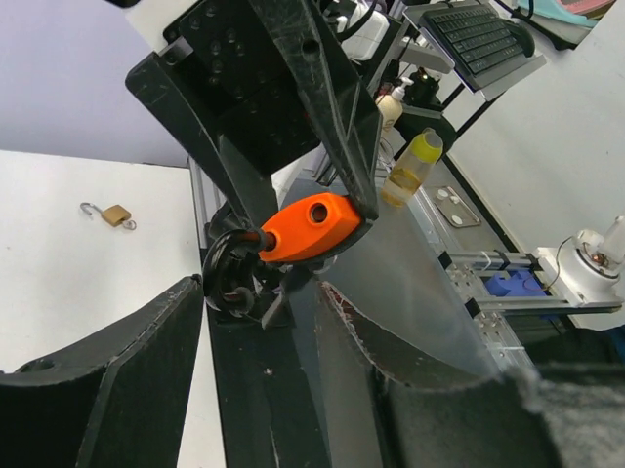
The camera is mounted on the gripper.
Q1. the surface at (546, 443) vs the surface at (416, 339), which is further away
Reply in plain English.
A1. Of the surface at (546, 443) and the surface at (416, 339), the one with the larger depth is the surface at (416, 339).

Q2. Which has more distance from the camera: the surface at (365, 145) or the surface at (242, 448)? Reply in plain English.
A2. Measured from the camera, the farther of the surface at (242, 448) and the surface at (365, 145) is the surface at (242, 448).

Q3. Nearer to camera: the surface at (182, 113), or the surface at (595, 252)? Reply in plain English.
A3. From the camera's viewpoint, the closer of the surface at (182, 113) and the surface at (595, 252) is the surface at (182, 113).

